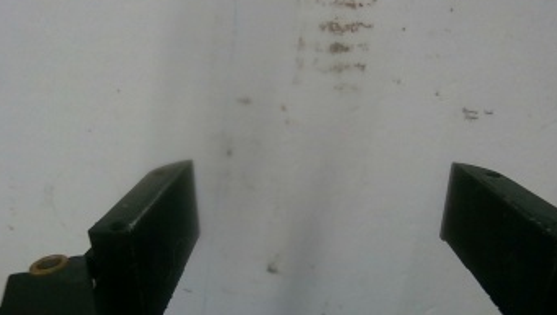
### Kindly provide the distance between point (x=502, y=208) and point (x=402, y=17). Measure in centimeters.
14.4

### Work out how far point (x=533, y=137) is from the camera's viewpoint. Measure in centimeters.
18.7

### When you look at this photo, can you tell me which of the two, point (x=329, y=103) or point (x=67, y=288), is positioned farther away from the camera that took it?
point (x=329, y=103)

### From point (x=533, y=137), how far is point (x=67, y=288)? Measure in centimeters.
21.7

